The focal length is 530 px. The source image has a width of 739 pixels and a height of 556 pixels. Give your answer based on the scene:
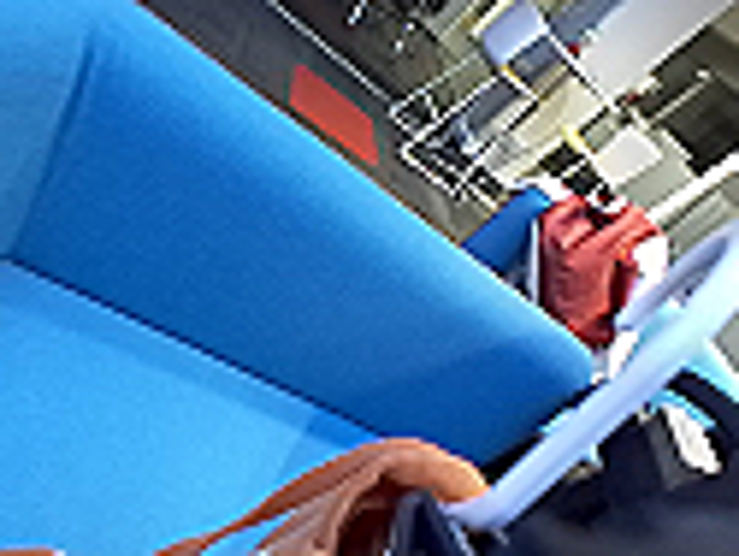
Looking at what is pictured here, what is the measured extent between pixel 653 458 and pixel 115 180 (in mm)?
819

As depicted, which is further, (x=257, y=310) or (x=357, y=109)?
(x=357, y=109)

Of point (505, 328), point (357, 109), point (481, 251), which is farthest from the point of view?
point (357, 109)

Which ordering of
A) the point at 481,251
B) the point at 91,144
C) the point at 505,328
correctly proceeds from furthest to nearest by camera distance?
the point at 481,251 → the point at 505,328 → the point at 91,144

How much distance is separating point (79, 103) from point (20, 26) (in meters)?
0.100

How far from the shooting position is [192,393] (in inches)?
28.01

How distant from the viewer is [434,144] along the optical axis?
408.8 cm

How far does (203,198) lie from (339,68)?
11.082 feet

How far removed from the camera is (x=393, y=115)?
3.897m

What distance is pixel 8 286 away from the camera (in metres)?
0.624

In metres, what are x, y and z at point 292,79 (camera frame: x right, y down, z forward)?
(-0.442, -1.133, 3.048)

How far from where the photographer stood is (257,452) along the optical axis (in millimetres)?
724

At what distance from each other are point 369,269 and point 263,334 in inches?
7.30

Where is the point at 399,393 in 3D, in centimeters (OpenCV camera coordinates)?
(4.9, 19.2, 88.2)

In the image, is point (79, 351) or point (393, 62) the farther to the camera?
point (393, 62)

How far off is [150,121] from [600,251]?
1.368 m

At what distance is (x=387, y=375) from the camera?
0.855 m

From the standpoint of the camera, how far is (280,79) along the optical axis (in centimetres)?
293.0

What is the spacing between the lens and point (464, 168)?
164.30 inches

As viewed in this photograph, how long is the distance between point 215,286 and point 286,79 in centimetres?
255.8

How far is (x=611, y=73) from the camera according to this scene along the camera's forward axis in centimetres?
405.6

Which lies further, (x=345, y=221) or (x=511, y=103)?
(x=511, y=103)

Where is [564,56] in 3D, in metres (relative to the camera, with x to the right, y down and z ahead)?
(1.214, -1.383, 3.392)
